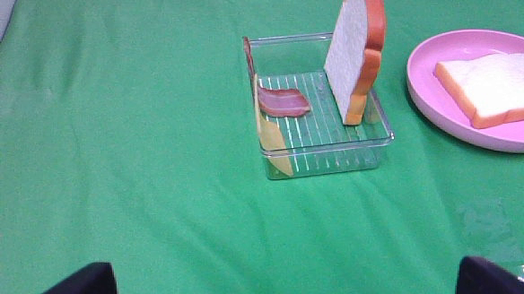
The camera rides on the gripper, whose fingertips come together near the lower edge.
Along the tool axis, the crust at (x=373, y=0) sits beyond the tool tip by 36 centimeters.
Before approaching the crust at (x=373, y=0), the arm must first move 9 centimeters right and 8 centimeters up.
